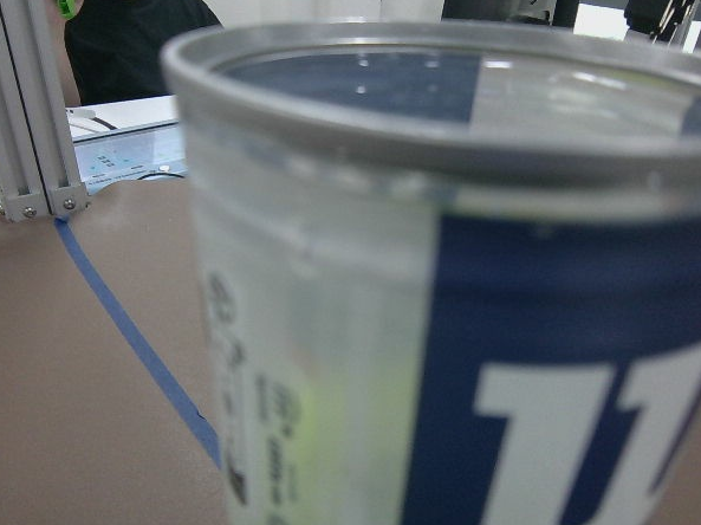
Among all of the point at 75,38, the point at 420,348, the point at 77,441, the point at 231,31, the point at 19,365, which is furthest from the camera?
the point at 75,38

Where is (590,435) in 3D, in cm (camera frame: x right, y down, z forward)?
(5.8, 4.2, 13.2)

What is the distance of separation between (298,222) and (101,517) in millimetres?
212

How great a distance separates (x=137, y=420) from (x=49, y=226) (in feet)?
0.841

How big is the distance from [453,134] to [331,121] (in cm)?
2.5

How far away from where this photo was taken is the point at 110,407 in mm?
307

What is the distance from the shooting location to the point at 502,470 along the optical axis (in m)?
0.124

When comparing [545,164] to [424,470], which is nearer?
[545,164]

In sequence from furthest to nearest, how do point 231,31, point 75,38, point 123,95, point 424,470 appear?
point 123,95, point 75,38, point 231,31, point 424,470

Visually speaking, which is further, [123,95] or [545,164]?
[123,95]

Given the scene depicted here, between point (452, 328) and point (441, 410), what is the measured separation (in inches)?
0.86

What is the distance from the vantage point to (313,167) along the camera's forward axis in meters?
0.114

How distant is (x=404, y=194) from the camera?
4.35 inches

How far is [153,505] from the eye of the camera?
0.257 m

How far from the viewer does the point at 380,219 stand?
110mm

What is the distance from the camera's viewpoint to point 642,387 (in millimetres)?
140

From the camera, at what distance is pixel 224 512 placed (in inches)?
10.06

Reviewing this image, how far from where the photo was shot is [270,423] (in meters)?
0.181

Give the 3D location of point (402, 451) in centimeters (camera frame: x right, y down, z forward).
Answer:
(1.3, 4.8, 13.8)

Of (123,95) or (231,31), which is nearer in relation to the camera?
(231,31)

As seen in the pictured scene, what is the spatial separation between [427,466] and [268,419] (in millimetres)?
56

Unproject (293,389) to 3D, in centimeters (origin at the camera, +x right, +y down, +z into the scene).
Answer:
(-1.8, 3.9, 16.9)

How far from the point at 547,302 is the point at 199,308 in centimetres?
31.7
